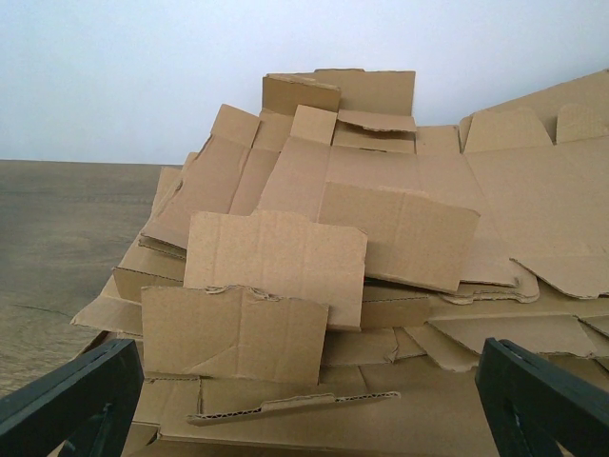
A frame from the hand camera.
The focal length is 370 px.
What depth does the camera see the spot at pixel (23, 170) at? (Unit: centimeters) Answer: 49.2
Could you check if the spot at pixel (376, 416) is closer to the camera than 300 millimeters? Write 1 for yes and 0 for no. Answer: 1
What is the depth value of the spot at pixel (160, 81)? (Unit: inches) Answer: 18.6
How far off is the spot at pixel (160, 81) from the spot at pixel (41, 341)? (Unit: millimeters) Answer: 344
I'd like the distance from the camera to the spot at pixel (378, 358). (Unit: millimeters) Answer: 209
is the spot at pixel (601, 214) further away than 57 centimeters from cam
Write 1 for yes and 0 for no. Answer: 0
